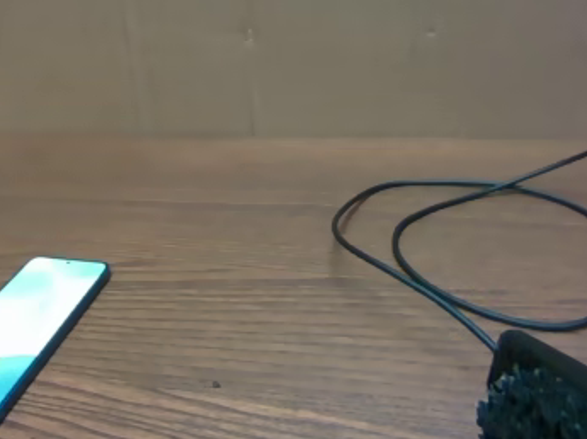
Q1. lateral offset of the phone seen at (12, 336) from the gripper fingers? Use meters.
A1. 0.145 meters to the left.

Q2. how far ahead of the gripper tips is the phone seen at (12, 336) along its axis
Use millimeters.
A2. Approx. 215 millimeters.

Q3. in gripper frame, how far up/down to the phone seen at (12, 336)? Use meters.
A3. 0.195 meters down.

